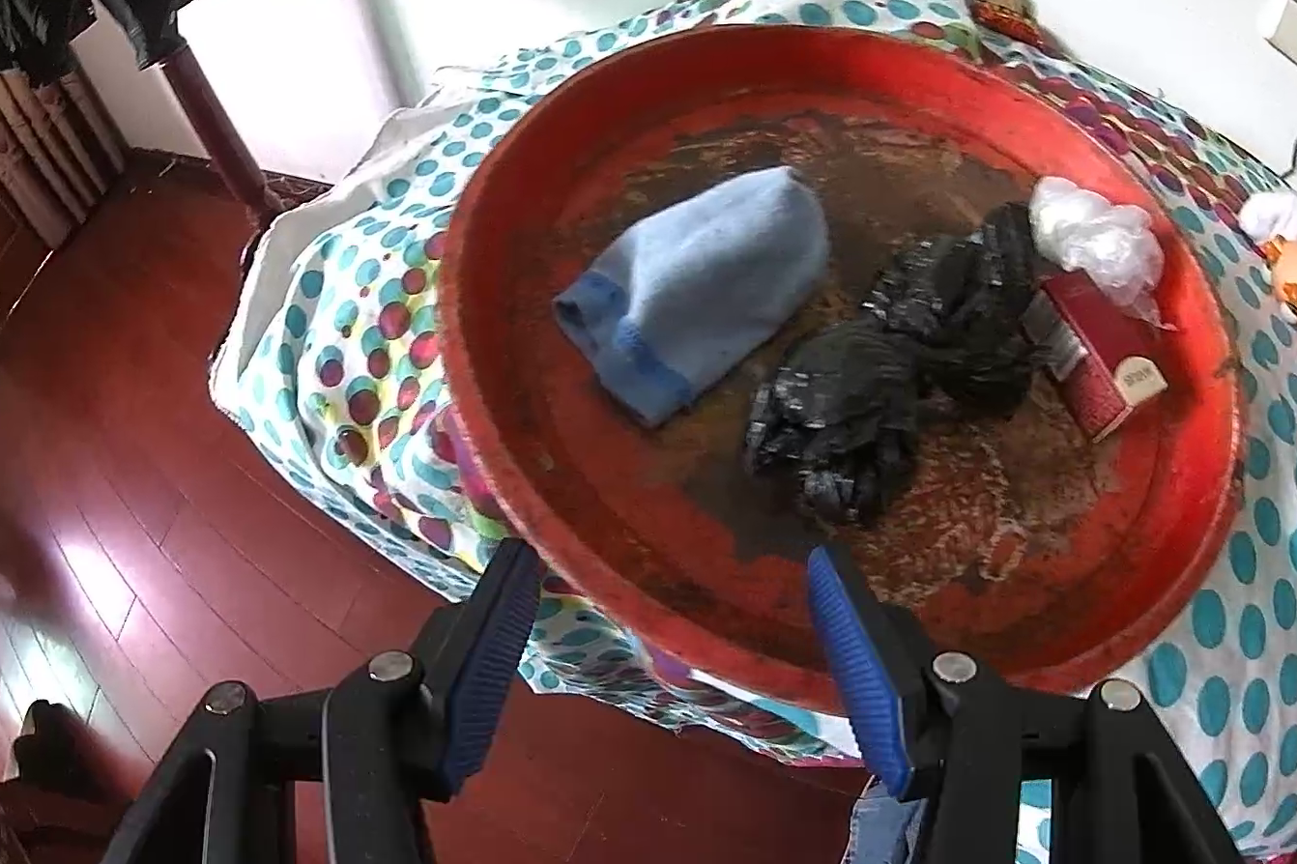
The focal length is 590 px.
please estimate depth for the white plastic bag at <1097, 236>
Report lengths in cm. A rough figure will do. ~20 cm
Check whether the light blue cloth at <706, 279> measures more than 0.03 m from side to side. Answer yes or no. yes
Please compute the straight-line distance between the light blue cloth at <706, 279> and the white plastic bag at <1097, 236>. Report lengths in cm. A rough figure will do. ~17 cm
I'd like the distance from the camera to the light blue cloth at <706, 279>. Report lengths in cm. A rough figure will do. ~19 cm
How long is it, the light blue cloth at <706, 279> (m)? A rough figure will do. ~0.10 m
